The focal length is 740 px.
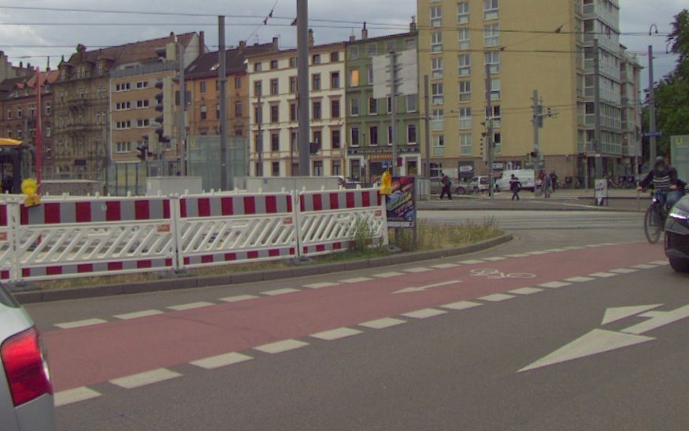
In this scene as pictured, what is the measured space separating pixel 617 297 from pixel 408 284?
226cm

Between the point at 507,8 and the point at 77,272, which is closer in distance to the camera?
the point at 77,272

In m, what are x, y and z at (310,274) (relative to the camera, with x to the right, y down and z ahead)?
(-0.49, 0.78, 10.41)

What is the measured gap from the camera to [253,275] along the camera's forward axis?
993cm

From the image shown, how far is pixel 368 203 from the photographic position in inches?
488

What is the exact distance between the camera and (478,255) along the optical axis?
1286 cm

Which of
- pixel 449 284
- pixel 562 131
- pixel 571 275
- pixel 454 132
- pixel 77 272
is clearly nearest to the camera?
pixel 77 272

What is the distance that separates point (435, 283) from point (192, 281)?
9.92 feet

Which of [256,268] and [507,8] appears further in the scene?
[507,8]

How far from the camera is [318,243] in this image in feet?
37.6

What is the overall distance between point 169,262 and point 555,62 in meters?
72.8

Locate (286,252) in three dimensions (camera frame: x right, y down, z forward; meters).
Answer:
(-0.86, 0.53, 10.93)

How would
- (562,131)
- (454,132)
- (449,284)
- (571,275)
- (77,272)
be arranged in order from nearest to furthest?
1. (77,272)
2. (449,284)
3. (571,275)
4. (562,131)
5. (454,132)

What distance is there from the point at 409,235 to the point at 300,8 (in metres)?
5.79

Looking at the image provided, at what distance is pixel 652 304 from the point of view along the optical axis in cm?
862

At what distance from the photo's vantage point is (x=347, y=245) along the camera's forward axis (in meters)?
12.0

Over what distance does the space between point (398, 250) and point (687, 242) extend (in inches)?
157

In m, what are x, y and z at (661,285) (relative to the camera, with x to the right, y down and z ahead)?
(3.72, 0.78, 9.93)

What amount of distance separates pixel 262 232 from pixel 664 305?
19.3 feet

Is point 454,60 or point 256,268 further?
point 454,60

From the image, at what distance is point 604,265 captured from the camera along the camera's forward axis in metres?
11.8

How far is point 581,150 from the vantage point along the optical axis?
257 feet

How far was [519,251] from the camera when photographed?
44.7 feet
